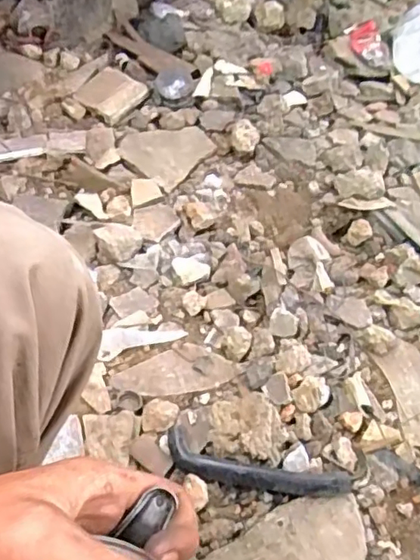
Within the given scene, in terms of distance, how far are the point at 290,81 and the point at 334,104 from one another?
0.088m

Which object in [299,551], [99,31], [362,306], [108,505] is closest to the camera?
[108,505]

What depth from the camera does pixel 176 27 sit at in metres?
1.076

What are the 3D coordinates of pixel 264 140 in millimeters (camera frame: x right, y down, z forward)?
(88, -226, 965)

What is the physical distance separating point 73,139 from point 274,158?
315 mm

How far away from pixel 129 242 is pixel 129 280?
0.051m

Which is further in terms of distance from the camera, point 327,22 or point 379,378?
point 327,22

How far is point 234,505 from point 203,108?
0.650 meters

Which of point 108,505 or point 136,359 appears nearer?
point 108,505

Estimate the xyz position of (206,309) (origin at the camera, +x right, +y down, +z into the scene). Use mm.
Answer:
(-5, 40, 784)

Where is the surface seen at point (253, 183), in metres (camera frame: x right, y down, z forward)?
(0.067, -0.150, 0.926)

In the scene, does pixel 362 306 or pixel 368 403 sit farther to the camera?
pixel 362 306

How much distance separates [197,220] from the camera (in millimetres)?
858

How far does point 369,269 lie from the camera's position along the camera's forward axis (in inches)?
33.11

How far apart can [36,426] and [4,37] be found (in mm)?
984

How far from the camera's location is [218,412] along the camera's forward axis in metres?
0.688

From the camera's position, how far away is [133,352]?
0.740m

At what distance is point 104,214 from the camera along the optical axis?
0.863 meters

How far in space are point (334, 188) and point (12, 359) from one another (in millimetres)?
743

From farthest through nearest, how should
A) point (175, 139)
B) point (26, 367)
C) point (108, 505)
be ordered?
point (175, 139)
point (26, 367)
point (108, 505)

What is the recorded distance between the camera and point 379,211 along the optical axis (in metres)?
0.880

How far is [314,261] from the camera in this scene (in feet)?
2.727

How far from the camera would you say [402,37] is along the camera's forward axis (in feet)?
3.572
